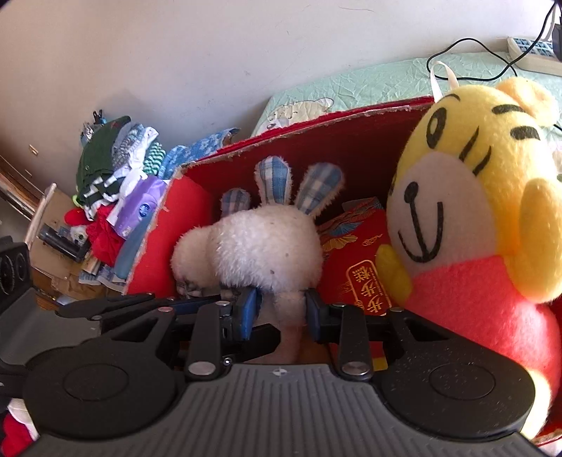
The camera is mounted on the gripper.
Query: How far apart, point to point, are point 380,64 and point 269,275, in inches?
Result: 19.1 in
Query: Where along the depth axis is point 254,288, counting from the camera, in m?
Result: 0.139 m
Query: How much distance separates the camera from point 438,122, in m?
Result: 0.094 m
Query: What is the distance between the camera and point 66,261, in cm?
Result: 80.3 cm
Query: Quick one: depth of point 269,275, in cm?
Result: 14.3 cm
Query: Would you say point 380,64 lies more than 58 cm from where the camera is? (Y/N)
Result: N
